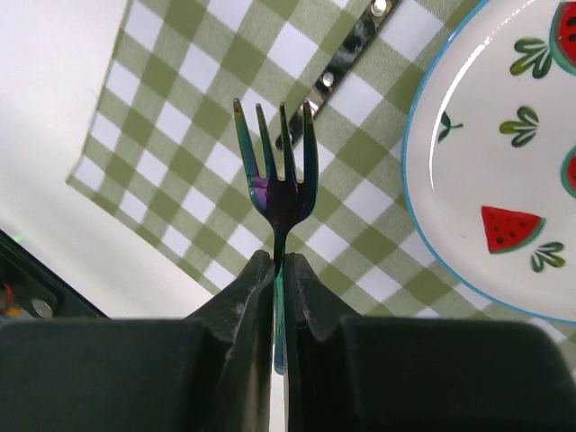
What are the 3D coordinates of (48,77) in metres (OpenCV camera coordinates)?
(-0.199, -0.114, 0.293)

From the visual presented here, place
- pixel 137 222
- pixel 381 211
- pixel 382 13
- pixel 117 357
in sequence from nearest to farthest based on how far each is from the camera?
1. pixel 117 357
2. pixel 382 13
3. pixel 381 211
4. pixel 137 222

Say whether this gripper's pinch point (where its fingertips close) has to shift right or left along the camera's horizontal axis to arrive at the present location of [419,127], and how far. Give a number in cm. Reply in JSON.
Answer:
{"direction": "right", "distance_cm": 7.9}

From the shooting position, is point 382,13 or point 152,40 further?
point 152,40

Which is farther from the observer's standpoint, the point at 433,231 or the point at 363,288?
the point at 363,288

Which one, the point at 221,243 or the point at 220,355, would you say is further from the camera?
the point at 221,243

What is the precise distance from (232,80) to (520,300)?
23.5 cm

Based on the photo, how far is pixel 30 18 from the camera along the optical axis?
27.5 centimetres

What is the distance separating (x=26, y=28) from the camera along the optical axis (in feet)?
0.917

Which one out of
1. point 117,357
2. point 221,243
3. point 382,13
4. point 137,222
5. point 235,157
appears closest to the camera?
point 117,357

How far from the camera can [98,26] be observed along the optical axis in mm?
258

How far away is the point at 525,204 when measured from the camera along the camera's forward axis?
0.205m

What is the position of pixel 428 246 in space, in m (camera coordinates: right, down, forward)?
(0.090, 0.021, 0.222)

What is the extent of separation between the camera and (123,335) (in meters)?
0.032

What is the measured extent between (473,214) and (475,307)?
7.6cm

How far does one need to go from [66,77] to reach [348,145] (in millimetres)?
238

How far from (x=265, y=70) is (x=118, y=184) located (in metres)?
0.175

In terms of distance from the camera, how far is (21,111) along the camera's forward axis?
319 mm

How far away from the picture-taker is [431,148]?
0.207 m

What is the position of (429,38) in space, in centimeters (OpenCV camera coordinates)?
(7.9, -9.6, 19.3)

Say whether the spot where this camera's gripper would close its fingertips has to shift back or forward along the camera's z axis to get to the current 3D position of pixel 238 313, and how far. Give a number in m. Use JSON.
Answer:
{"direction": "back", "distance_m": 0.070}

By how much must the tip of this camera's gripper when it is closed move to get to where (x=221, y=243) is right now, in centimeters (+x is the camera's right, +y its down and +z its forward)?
(-5.2, 0.7, 15.4)

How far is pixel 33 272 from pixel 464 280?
44.9cm

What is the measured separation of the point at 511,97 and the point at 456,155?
1.55 inches

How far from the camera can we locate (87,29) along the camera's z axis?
262mm

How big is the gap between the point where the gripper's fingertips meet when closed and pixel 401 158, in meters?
0.104

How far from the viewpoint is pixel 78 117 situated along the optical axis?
29.9 cm
